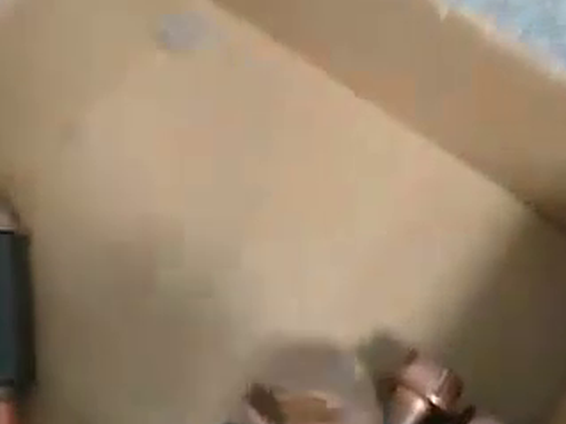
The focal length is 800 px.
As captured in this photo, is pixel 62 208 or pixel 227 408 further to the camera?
pixel 62 208

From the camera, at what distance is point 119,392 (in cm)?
19.0

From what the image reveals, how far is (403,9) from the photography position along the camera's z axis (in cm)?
18.1

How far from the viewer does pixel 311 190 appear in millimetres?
210

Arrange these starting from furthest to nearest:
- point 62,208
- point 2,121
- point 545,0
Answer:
point 545,0 → point 62,208 → point 2,121

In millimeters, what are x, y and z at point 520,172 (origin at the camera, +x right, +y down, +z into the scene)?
(59, -10, 198)

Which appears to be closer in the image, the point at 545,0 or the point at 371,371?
the point at 371,371

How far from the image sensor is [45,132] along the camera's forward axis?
202 millimetres

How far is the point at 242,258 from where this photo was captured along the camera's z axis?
0.667ft

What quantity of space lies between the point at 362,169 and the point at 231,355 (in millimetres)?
60

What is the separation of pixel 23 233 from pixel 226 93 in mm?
65

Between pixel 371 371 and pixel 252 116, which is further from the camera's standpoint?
pixel 252 116

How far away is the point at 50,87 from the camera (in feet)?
0.640

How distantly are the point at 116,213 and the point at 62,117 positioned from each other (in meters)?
0.027

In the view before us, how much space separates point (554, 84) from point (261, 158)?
0.078 meters

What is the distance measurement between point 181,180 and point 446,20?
3.08 inches

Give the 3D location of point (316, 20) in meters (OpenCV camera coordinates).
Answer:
(0.008, -0.047, 0.202)

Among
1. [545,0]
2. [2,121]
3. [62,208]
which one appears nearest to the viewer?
[2,121]

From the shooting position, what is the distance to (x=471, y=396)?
0.618 feet

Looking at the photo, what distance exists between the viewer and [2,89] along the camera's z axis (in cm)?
18.2

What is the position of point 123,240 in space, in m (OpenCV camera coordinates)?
(-0.040, 0.007, 0.205)

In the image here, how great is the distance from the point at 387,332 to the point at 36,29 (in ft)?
0.346

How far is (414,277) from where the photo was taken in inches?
7.90
